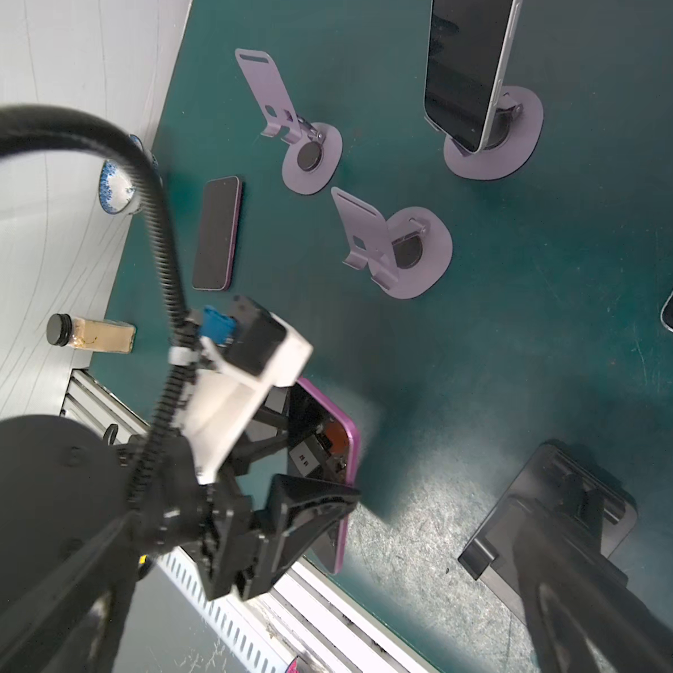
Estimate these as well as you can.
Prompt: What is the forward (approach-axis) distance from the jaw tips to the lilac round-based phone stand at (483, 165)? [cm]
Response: 31.8 centimeters

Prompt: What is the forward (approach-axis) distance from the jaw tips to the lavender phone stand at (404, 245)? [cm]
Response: 30.8 centimeters

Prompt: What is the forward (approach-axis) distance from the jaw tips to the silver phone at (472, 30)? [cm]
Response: 24.6 centimeters

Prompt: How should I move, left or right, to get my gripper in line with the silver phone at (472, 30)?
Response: right

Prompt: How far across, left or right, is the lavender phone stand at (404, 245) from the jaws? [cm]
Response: 7.9 centimeters to the right

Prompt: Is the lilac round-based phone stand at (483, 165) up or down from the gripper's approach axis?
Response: up

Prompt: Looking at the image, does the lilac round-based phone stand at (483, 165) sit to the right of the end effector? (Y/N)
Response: Y

